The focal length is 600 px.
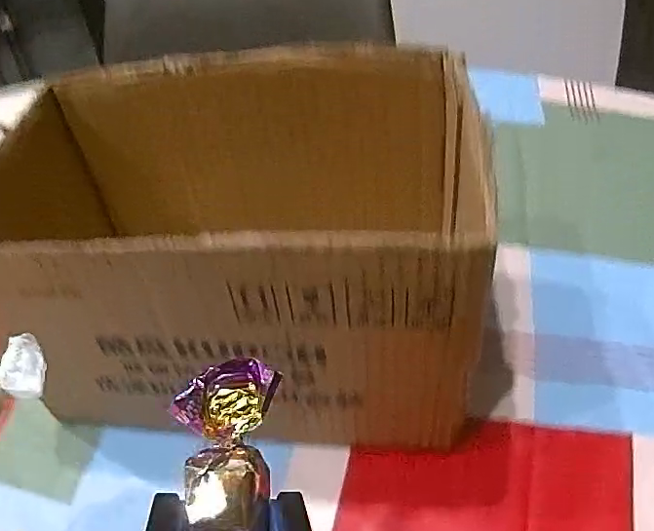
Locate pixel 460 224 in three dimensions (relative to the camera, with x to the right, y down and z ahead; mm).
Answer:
(67, -21, 296)

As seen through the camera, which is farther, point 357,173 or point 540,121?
point 540,121

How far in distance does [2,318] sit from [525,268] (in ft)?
1.043

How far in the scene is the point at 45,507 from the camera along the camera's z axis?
0.287 meters

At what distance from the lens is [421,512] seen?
27.7cm

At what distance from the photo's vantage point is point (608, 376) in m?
0.326

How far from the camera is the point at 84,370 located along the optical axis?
0.272 meters

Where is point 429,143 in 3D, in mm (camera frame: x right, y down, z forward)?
(59, -69, 332)

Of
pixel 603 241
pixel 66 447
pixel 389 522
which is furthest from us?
pixel 603 241

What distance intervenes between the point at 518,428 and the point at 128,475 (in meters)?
0.215

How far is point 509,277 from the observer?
1.267ft

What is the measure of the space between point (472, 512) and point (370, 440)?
0.064m

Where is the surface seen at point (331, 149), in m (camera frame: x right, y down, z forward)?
(0.004, -0.066, 0.341)

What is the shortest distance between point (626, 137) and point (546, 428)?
0.324 meters

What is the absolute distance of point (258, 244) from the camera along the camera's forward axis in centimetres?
19.9

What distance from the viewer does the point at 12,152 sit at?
0.282 meters

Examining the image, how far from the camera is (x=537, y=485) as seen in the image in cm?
28.2

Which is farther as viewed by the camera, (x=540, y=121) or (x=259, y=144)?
(x=540, y=121)

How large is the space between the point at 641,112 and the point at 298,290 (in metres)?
0.486

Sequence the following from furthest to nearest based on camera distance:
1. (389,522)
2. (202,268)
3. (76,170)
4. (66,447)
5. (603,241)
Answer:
(603,241) > (76,170) > (66,447) > (389,522) > (202,268)

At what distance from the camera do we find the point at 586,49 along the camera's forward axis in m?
1.266

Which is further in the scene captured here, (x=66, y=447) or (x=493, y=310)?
(x=493, y=310)

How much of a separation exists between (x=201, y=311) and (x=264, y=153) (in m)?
0.146
